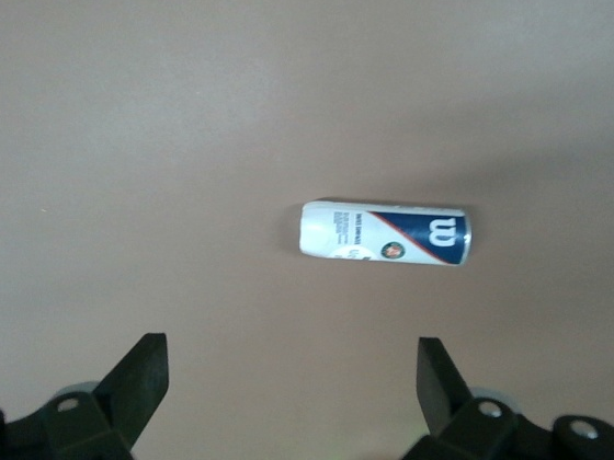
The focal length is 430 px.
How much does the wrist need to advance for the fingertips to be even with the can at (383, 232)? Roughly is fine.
around 14 inches

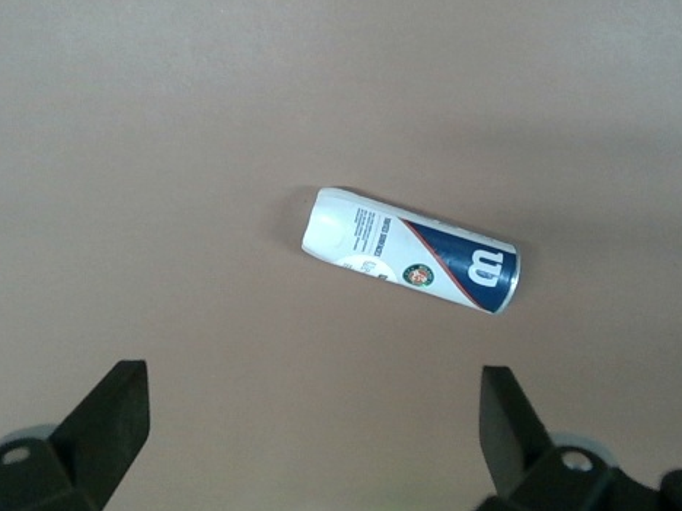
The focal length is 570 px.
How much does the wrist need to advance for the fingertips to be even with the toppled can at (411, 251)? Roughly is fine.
around 15 inches

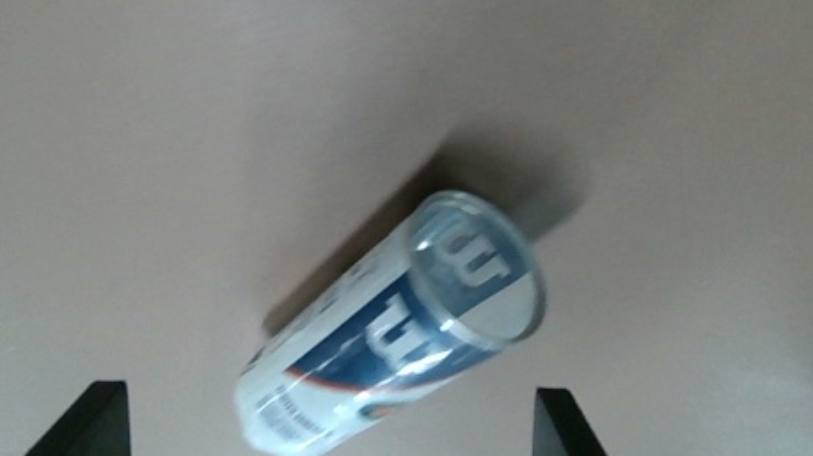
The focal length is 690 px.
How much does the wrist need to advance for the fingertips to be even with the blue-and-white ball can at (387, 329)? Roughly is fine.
around 5 inches

